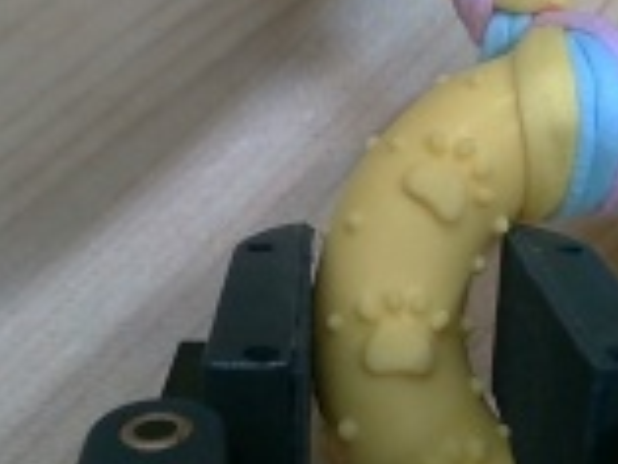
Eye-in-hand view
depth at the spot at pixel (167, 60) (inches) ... 5
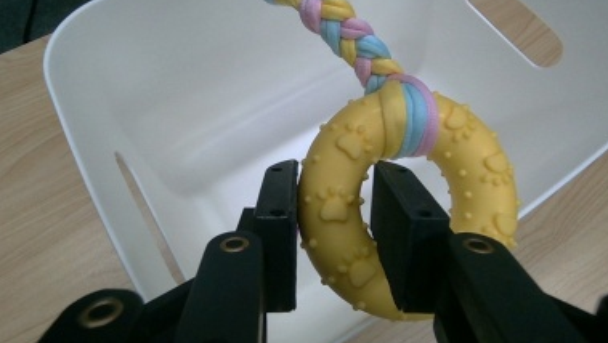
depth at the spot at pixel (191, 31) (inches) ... 8
